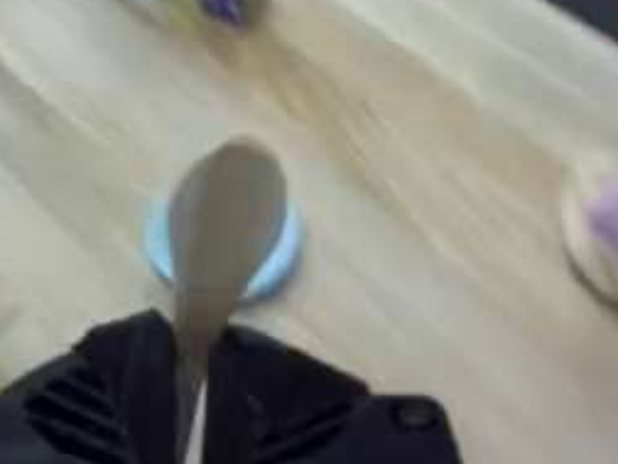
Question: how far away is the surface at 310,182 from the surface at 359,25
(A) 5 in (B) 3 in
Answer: A

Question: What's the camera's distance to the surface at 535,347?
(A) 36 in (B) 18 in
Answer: B

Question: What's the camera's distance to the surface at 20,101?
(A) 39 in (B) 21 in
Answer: B

